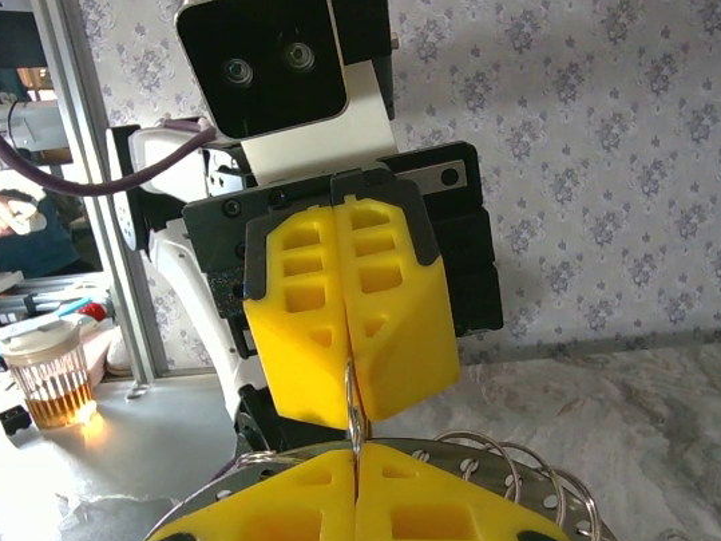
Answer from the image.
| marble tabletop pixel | (682,413) |
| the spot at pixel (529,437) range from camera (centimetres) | 56.6 |
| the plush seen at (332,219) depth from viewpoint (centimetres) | No plush visible |
